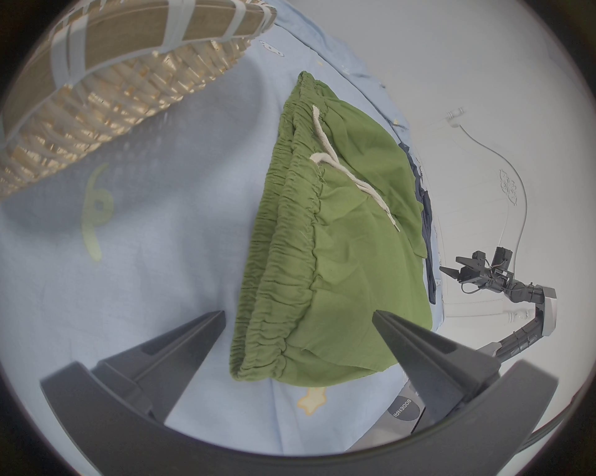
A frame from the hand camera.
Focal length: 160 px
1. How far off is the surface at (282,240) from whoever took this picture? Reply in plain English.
The camera is 94mm from the surface at (282,240).
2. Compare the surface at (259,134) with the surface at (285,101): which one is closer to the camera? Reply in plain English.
The nearer one is the surface at (259,134).
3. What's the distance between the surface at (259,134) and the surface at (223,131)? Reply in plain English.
Around 32mm, point to point.
